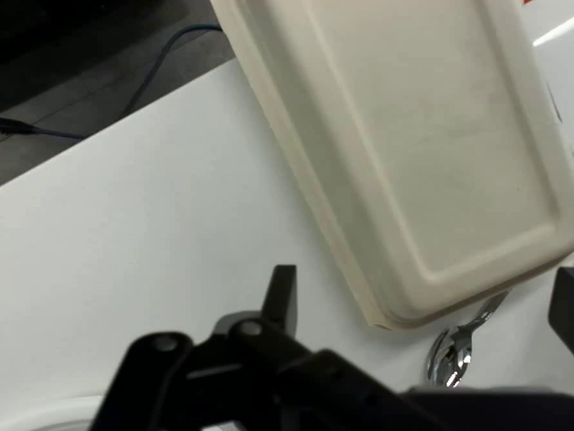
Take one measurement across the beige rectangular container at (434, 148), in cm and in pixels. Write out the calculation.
Physical span: about 13.5 cm
Opposite edges: (294, 172), (536, 67)
Span in pixels = sqrt((536 - 294)^2 + (172 - 67)^2) = 264 px
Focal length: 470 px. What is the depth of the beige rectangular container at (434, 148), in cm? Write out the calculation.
Depth = focal length * physical span / span in pixels = 470 * 13.5 / 264 = 24.0 cm
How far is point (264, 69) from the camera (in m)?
0.263
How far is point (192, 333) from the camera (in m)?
0.301
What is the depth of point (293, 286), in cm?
14.2
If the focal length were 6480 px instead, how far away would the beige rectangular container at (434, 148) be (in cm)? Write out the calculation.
Depth = focal length * physical span / span in pixels = 6480 * 13.5 / 264 = 331.4 cm
